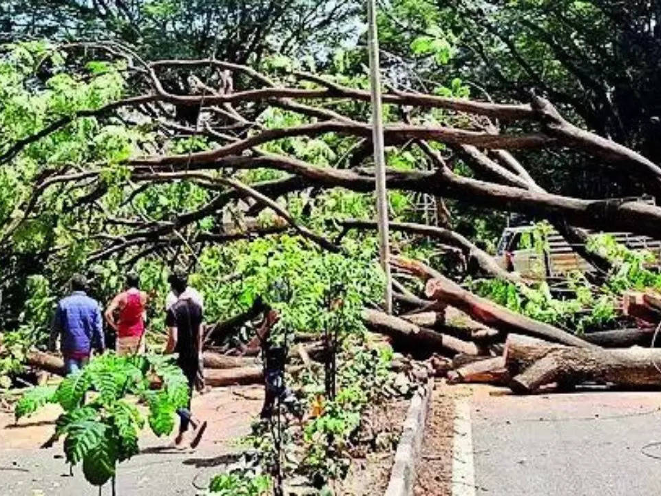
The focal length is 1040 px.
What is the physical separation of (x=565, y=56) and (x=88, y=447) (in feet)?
76.5

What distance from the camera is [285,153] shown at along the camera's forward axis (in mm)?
14222

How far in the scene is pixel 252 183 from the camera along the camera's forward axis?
1370 cm

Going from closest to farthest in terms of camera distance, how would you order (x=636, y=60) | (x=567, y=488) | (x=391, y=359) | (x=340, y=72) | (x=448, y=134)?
(x=567, y=488) → (x=391, y=359) → (x=448, y=134) → (x=340, y=72) → (x=636, y=60)

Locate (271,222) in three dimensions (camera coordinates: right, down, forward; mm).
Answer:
(-763, -334, 13467)

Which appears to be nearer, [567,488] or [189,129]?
[567,488]

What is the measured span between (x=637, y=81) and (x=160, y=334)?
16.2 meters

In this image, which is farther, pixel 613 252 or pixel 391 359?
pixel 613 252

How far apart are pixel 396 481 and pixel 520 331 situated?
225 inches

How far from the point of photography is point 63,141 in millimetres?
12689

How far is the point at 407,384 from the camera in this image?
9982mm

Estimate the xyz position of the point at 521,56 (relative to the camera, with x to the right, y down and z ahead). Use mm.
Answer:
(4789, -4793, 26279)

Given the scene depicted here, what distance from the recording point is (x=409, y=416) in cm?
823

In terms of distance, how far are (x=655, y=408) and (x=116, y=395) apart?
23.1ft

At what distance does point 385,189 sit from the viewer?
11.7 meters

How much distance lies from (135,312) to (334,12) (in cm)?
1942

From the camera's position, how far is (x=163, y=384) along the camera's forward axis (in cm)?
422

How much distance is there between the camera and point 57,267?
13.2 m

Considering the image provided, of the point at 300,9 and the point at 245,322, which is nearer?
the point at 245,322

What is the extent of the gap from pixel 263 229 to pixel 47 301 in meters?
2.83

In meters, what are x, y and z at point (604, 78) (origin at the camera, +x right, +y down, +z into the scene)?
(6.73, -4.16, 25.76)

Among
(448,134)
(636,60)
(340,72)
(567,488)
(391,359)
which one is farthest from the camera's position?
(636,60)

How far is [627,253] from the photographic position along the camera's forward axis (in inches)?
498
